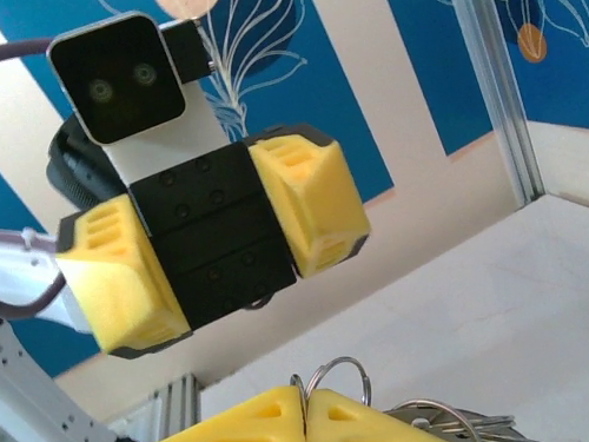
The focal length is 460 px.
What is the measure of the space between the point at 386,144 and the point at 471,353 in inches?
14.85

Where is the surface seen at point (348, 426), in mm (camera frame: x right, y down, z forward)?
(9, 33, 72)

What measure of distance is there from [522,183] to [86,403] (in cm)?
89.6

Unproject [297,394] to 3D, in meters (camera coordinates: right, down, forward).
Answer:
(0.001, 0.032, 0.084)

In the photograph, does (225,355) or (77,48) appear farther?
(225,355)

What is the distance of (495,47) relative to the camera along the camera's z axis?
0.760 metres

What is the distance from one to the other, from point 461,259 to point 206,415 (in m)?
0.488

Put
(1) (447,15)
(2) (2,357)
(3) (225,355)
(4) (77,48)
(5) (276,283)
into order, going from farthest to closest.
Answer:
1. (3) (225,355)
2. (1) (447,15)
3. (2) (2,357)
4. (5) (276,283)
5. (4) (77,48)

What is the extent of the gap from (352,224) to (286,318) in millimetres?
733

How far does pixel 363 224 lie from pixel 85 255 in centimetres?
8.4

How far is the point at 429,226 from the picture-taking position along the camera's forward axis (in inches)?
33.81

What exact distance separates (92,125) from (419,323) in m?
0.590

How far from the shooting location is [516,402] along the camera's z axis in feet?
1.609

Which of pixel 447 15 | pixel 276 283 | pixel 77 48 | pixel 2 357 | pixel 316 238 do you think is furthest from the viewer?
pixel 447 15

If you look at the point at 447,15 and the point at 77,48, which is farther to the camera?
the point at 447,15

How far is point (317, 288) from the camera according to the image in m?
0.850

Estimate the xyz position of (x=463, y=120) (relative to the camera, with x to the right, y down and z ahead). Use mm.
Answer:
(297, -175, 815)

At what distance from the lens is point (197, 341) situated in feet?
2.731

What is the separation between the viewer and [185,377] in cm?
84.1

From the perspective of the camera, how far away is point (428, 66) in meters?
0.775

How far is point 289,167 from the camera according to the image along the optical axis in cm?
15.4

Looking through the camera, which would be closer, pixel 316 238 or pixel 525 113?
pixel 316 238

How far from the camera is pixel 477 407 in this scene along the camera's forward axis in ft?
1.665
